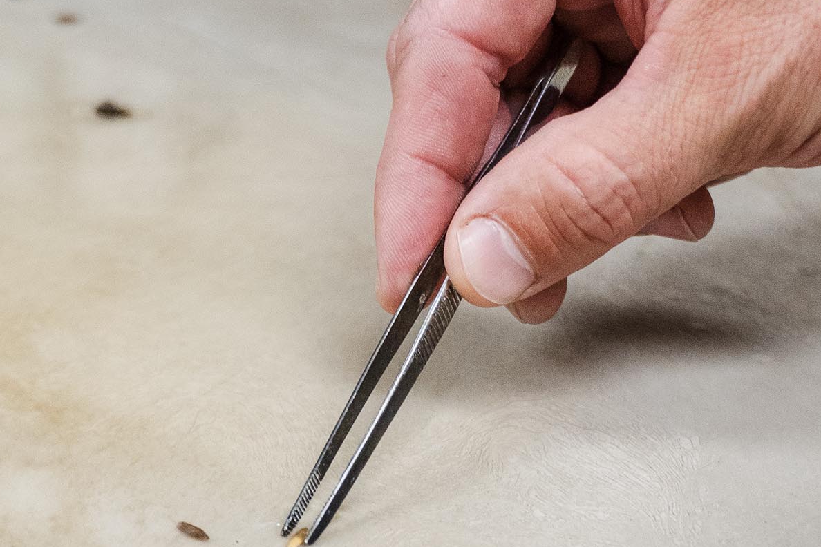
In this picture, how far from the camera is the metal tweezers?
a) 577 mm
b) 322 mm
b)
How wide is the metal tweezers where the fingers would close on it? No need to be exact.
8 mm
